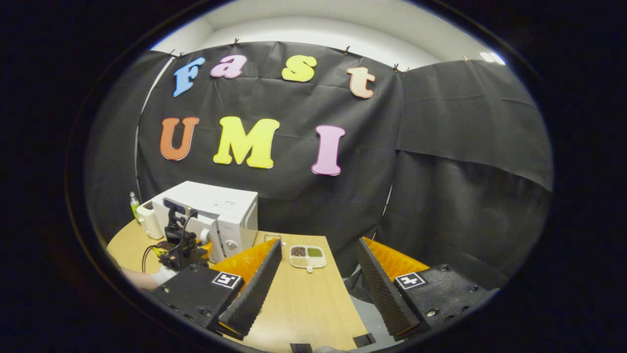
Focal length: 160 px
Which one's nearer, pixel 372,218 or pixel 215,107?
=> The nearer one is pixel 215,107.
For this photo, is pixel 348,248 or pixel 440,140 closer to the camera?
=> Pixel 440,140 sits closer.
How far away from the viewer does pixel 424,84 sit (mm)?
=> The depth is 580mm.
Guess how far pixel 285,176 is from the lens. (Unit: mm)
=> Roughly 853mm.
Measure how far pixel 285,176 and pixel 424,84 are from each other. (Unit: mm)
=> approx 1071mm
